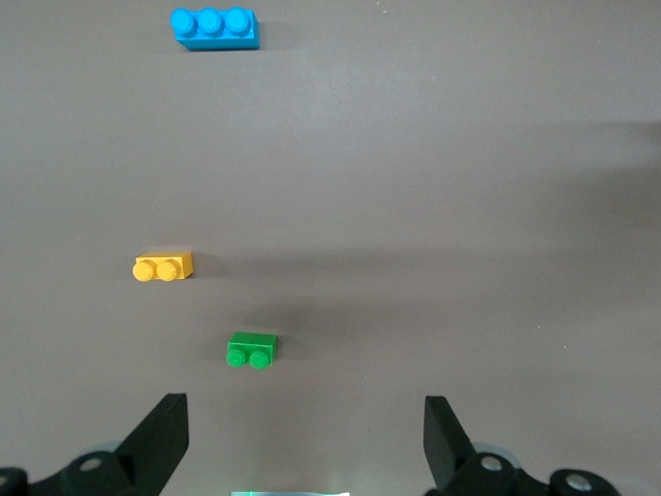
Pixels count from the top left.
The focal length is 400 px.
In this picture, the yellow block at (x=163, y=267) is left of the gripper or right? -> Left, judging by the image.
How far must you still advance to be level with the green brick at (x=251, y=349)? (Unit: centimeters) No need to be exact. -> Around 38 centimeters forward.
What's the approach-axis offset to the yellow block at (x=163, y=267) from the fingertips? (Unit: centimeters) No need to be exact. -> 36 centimeters.
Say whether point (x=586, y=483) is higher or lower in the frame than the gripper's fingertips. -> In the frame, point (x=586, y=483) appears lower than the gripper's fingertips.
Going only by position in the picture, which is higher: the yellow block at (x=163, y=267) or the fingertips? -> In the picture, the yellow block at (x=163, y=267) appears higher than the fingertips.
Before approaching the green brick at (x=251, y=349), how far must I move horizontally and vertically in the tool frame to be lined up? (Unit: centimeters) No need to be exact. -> You'd move 10 centimeters to the left and 11 centimeters down.
